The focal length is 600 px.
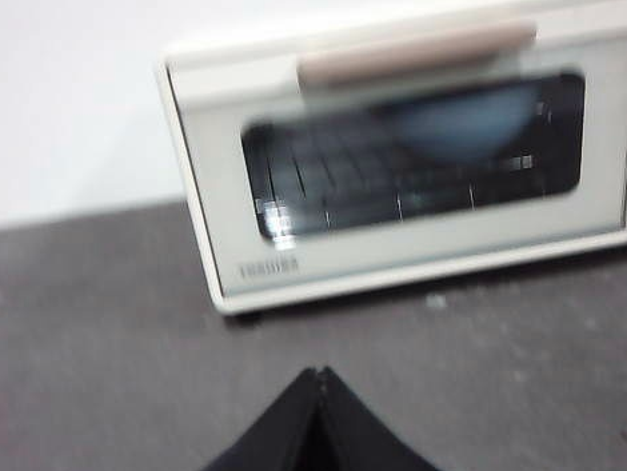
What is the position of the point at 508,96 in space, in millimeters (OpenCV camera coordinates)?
(123, -87, 388)

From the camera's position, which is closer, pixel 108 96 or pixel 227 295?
pixel 227 295

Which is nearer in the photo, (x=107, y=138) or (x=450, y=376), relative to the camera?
(x=450, y=376)

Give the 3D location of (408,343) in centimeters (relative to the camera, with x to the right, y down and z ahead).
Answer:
(6.4, 7.3, 40.5)

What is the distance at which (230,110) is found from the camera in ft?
1.19

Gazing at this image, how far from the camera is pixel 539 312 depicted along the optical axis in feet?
1.37

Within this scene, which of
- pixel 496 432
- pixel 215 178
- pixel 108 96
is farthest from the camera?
pixel 108 96

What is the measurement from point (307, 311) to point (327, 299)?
0.072ft

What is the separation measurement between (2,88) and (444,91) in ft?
1.70

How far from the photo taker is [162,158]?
0.73m

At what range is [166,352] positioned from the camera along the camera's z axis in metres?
0.43

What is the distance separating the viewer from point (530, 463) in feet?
0.97

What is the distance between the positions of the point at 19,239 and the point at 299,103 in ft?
1.52

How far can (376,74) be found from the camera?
0.36m

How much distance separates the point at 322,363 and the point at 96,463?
0.15 meters

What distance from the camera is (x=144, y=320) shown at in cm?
48.2

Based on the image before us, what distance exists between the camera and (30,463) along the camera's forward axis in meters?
0.34
